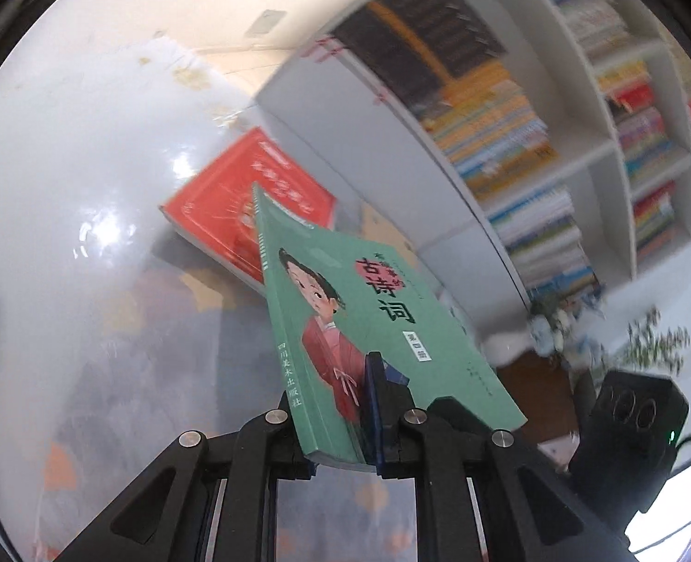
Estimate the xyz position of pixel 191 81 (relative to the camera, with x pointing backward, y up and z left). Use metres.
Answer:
(-0.333, 0.328, 0.250)

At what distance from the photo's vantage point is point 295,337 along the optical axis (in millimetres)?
107

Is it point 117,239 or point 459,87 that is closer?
point 117,239

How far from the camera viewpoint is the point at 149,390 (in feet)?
0.521

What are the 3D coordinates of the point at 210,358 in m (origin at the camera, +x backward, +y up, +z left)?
(-0.207, -0.062, 0.109)

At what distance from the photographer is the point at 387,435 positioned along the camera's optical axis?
74 millimetres

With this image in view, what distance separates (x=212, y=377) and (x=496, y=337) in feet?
2.470

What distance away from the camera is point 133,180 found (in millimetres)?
212

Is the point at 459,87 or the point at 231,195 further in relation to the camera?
the point at 459,87

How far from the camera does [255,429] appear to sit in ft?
0.235

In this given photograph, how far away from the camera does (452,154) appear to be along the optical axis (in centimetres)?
51.2

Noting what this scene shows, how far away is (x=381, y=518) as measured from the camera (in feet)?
0.807

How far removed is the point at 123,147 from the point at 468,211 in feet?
1.965

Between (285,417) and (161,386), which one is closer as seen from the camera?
(285,417)

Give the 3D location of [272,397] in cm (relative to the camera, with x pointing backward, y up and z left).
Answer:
(-23.3, -10.3, 6.5)

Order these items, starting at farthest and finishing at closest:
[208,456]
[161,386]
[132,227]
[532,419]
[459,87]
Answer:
1. [532,419]
2. [459,87]
3. [132,227]
4. [161,386]
5. [208,456]

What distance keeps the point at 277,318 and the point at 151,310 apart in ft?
0.478

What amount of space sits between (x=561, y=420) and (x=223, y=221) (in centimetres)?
89.2

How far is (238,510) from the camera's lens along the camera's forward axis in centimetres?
4.3

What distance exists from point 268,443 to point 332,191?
465 mm

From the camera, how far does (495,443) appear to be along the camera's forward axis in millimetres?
62

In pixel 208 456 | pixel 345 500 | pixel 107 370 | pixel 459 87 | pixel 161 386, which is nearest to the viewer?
pixel 208 456

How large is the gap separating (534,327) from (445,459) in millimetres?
751
